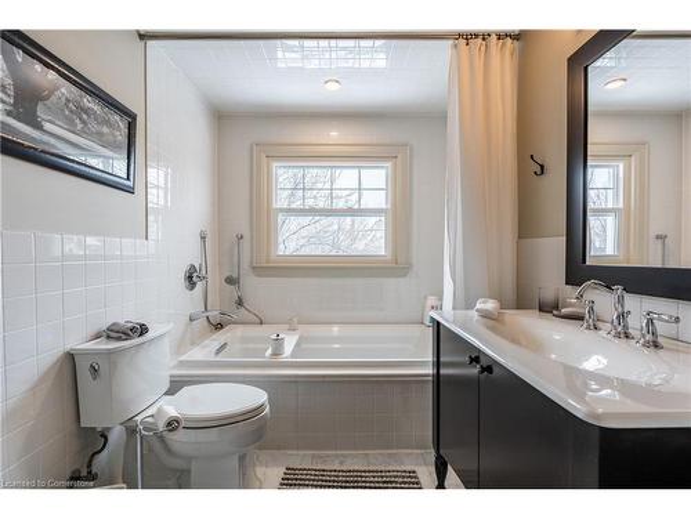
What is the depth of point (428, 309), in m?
2.903
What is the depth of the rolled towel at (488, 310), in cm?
147.9
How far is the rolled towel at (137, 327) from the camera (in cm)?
151.3
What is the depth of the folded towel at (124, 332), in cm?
142.9
